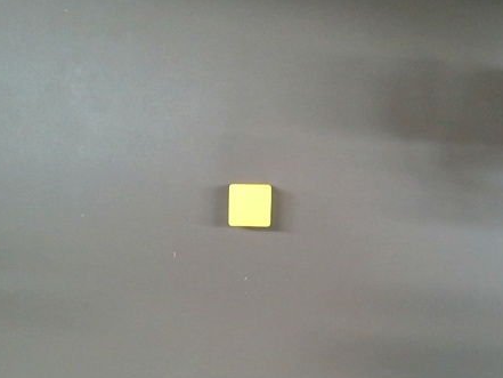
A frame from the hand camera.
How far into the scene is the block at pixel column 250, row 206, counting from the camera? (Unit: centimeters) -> 51.9 cm
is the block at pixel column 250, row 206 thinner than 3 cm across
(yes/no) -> no
